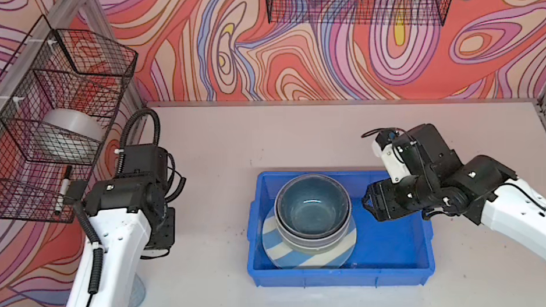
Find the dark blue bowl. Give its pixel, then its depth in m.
(314, 214), 0.889 m
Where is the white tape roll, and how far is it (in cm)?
(60, 134), 71.0 cm
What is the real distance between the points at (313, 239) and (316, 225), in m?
0.075
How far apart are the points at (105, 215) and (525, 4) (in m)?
1.037
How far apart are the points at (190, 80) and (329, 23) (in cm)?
43.0
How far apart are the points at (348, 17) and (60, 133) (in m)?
0.705
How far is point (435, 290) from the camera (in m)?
0.893
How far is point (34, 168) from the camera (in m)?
0.766
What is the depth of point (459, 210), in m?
0.560
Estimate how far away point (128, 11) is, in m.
1.045
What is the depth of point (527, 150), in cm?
114.9
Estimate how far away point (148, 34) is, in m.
1.099
